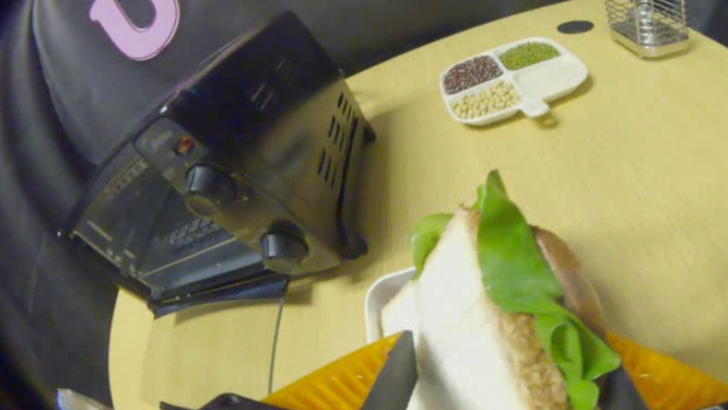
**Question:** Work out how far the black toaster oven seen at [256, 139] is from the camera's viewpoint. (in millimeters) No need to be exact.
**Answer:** 233 mm

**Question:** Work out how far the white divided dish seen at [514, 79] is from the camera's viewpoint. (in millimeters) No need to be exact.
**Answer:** 324 mm

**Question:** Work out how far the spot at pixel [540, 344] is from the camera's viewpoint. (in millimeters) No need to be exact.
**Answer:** 89 mm

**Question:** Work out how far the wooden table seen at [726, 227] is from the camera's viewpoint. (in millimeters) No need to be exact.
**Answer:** 135 mm

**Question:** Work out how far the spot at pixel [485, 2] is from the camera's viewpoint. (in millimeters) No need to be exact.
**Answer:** 506 mm

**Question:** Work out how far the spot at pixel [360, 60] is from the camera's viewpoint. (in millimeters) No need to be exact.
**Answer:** 634 mm

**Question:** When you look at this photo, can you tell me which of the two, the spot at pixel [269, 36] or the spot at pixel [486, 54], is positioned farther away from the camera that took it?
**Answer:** the spot at pixel [486, 54]

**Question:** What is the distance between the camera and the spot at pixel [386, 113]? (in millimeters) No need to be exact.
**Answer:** 432 mm

